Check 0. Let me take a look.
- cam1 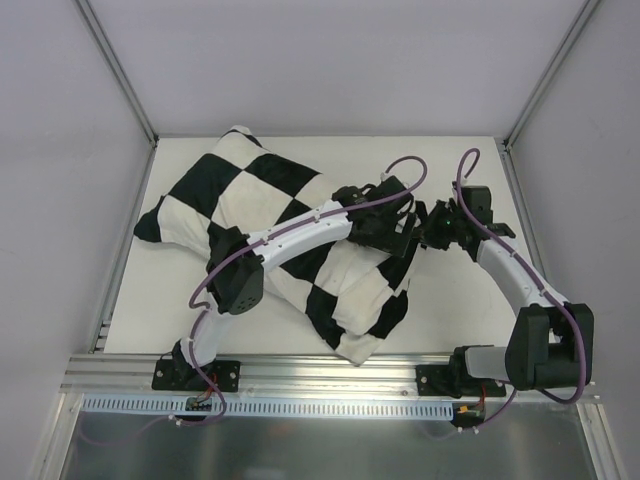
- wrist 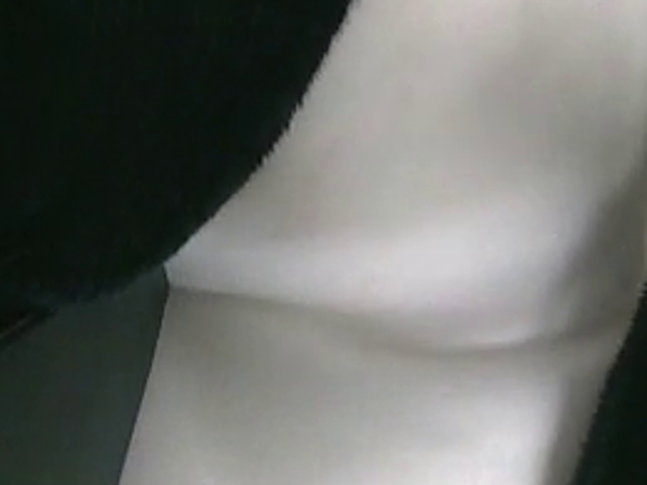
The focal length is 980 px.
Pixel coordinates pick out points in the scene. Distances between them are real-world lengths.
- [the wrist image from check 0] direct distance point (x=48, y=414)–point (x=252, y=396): 5.7 cm
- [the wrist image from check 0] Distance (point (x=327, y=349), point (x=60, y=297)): 5.9 cm
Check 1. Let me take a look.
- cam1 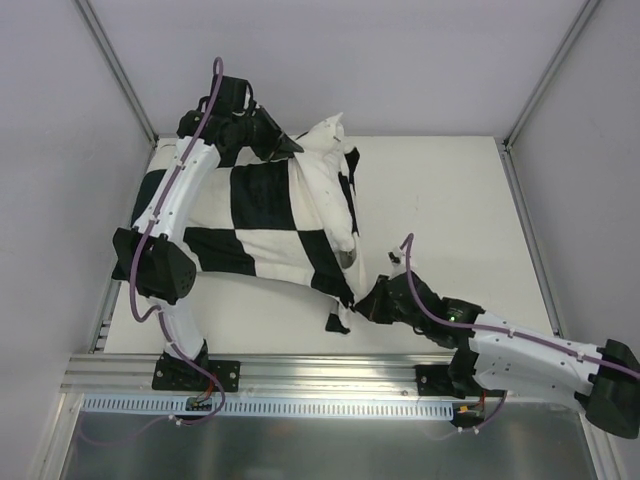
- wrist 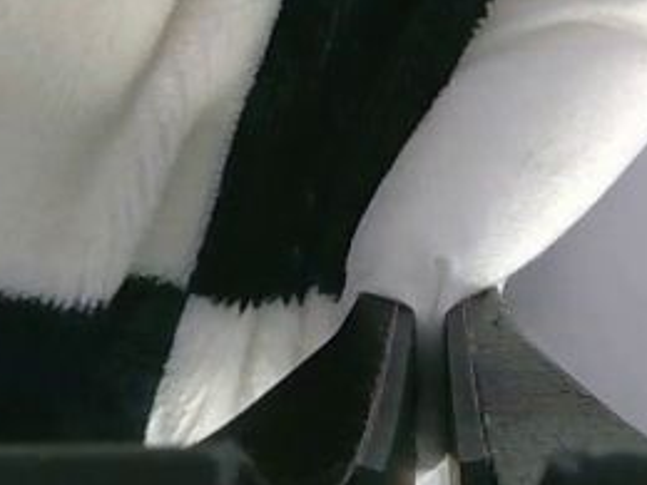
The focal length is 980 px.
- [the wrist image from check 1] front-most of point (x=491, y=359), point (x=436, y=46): Point (x=491, y=359)
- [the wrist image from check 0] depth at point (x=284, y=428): 17.1 cm
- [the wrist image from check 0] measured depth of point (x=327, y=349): 17.0 cm
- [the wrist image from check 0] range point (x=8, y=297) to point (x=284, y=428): 6.3 cm
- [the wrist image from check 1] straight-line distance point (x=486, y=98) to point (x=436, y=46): 1.1 cm
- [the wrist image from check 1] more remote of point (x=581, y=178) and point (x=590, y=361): Point (x=590, y=361)
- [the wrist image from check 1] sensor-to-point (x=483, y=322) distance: 10.8 cm
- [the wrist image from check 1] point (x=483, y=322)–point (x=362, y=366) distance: 1.9 cm
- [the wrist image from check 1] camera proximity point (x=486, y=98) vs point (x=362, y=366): Point (x=362, y=366)
